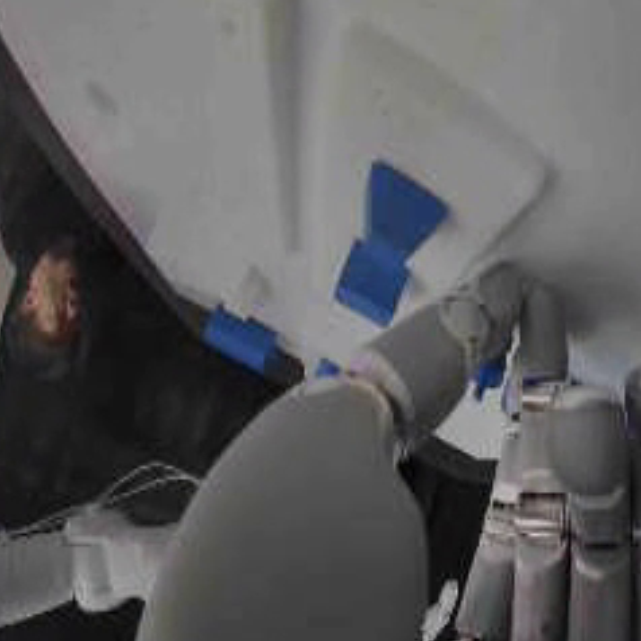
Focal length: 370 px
[INFO] the raised white block at (x=440, y=133) depth value (inches): 3.0
[INFO] distant one of the point at (x=604, y=206), the point at (x=284, y=106): point at (x=284, y=106)
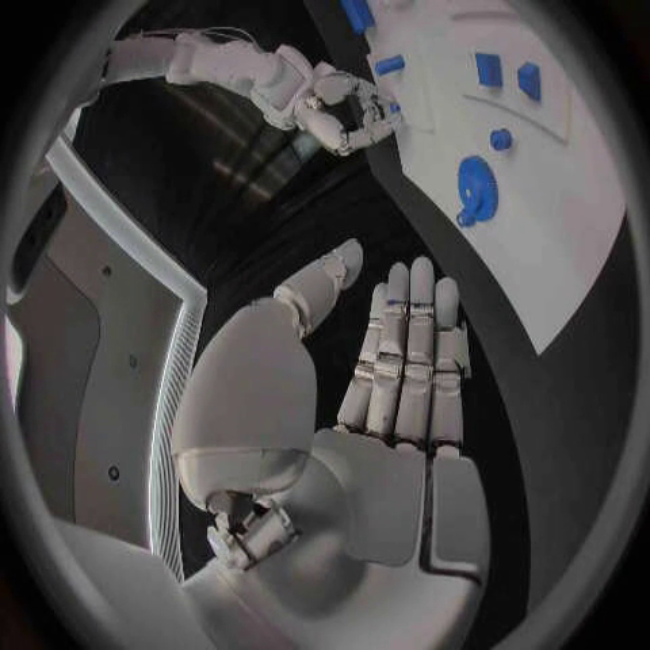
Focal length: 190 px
[INFO] the point at (x=286, y=175) depth value (inches): 45.2
[INFO] distant one of the point at (x=217, y=286), the point at (x=419, y=182): point at (x=217, y=286)
